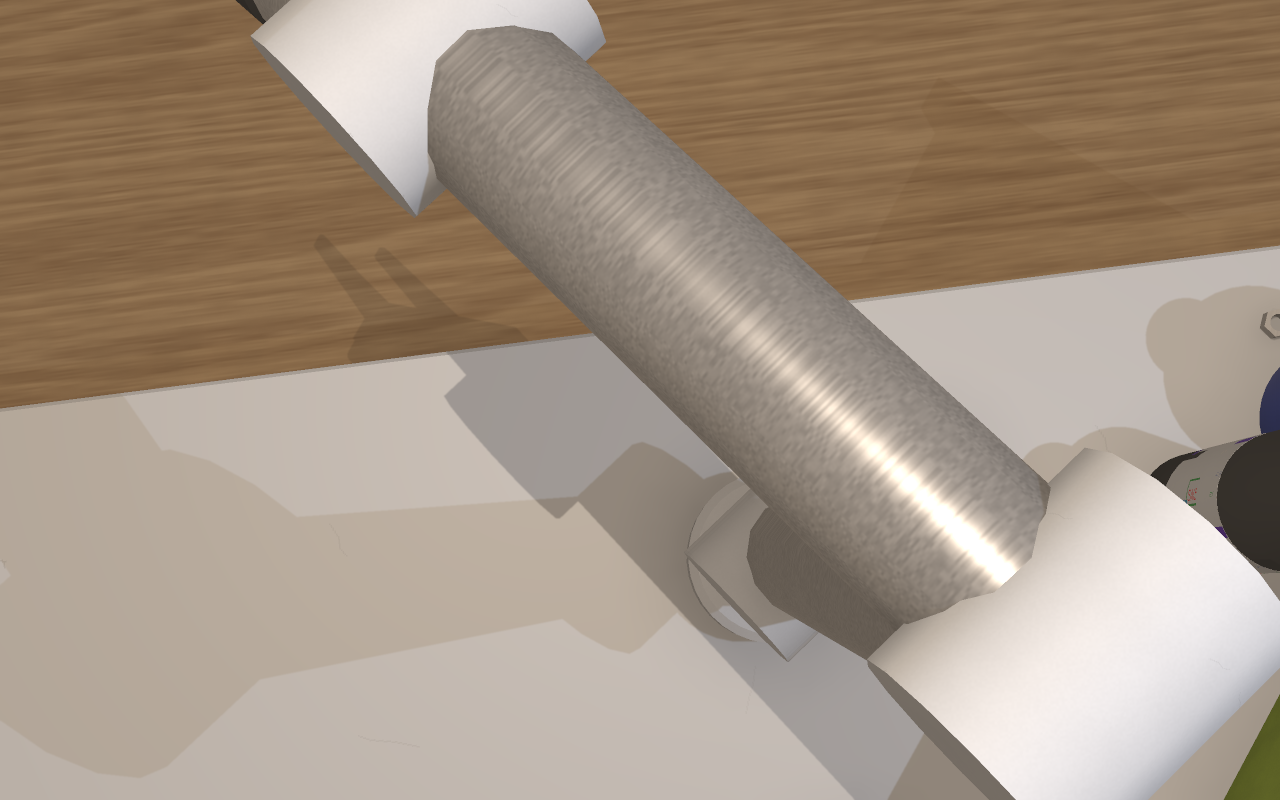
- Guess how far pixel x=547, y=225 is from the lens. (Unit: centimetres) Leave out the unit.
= 39.9
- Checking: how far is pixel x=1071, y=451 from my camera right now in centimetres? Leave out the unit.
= 84.0
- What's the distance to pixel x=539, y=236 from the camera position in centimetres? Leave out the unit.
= 40.3
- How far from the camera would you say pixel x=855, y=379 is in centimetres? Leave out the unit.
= 37.2
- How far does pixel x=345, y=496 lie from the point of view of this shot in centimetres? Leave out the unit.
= 83.6
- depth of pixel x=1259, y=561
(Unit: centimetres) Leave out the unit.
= 71.3
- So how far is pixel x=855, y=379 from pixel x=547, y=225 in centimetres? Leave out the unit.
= 8.2
